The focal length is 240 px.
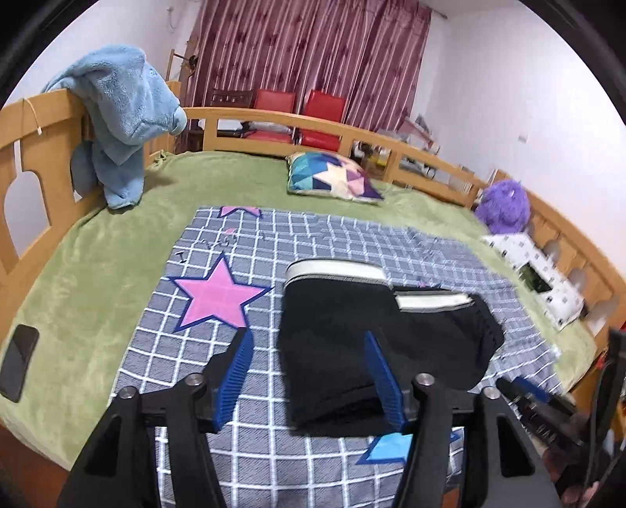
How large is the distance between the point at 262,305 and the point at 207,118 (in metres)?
0.981

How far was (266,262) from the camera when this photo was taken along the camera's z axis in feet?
1.546

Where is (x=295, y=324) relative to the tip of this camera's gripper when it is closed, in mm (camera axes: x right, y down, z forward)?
(-20, 41, 212)

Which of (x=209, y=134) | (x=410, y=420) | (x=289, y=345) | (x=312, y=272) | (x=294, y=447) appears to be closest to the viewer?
(x=410, y=420)

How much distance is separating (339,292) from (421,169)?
2240 millimetres

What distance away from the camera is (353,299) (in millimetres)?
377

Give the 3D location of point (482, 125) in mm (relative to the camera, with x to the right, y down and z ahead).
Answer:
(1436, -1216, 1328)

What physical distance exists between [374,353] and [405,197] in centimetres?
115.0

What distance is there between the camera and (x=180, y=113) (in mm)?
539

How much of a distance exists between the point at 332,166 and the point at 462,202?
40.40 inches

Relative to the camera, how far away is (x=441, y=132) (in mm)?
1854

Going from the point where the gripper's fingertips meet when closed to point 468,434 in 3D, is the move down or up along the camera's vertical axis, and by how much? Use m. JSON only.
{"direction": "down", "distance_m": 0.023}

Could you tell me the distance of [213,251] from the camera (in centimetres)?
45.4

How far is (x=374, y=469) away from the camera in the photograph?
0.706ft

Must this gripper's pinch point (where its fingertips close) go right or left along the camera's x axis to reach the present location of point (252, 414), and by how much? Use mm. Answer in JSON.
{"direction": "left", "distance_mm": 68}

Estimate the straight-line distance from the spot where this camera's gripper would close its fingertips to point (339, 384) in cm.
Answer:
15.4

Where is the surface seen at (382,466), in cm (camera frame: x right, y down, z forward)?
(9.2, 24.5, 21.8)

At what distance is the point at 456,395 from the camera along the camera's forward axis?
6.7 cm

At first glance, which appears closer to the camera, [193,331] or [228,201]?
[193,331]

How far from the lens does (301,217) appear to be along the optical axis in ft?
2.151

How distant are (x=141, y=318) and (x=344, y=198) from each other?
760mm

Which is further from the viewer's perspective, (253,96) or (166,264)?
(253,96)

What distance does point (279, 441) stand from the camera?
0.754 feet

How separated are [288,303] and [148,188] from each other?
67.9cm

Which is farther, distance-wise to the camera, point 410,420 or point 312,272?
point 312,272

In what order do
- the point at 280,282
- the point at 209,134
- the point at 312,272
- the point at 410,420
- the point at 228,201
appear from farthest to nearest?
the point at 209,134 → the point at 228,201 → the point at 280,282 → the point at 312,272 → the point at 410,420

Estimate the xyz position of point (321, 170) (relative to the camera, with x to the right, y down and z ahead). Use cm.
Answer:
(4.7, -37.7, 83.7)
